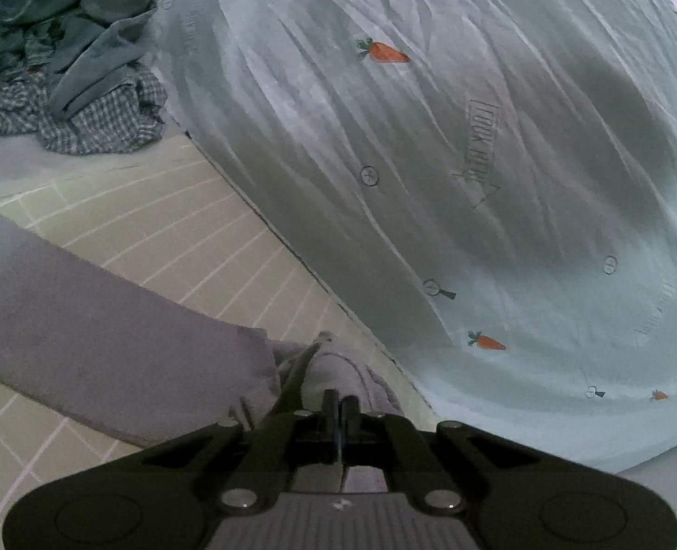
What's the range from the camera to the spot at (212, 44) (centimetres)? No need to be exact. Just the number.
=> 43
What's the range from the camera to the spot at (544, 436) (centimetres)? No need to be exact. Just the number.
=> 60
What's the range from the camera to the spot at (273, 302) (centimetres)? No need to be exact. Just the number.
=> 43
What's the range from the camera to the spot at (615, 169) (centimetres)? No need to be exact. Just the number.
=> 34
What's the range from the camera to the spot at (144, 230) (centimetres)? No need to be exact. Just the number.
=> 33
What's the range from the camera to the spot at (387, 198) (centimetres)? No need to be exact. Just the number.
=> 47
